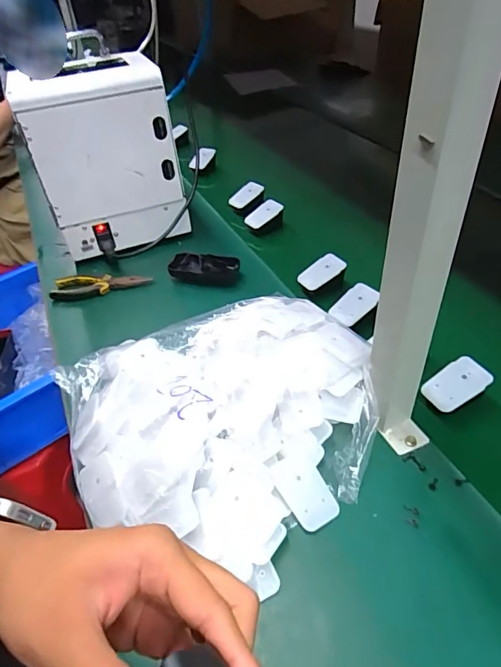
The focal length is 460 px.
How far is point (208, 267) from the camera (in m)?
0.716
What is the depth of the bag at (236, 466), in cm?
50.5
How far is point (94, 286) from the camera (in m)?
0.715
